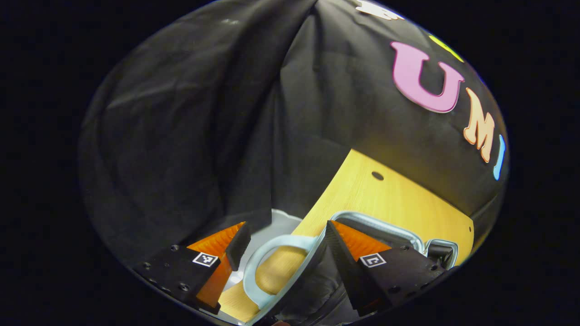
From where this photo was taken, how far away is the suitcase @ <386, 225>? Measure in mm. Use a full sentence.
The suitcase @ <386, 225> sits 183 millimeters from the camera.
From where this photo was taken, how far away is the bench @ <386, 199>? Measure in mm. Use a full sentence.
The bench @ <386, 199> sits 346 millimeters from the camera.
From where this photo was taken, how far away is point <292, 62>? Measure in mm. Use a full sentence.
Point <292, 62> sits 470 millimeters from the camera.
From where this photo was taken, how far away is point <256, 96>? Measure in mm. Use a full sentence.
Point <256, 96> sits 493 millimeters from the camera.
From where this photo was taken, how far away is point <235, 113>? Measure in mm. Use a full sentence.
Point <235, 113> sits 468 millimeters from the camera.
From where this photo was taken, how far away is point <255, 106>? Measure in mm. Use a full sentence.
Point <255, 106> sits 523 millimeters from the camera.
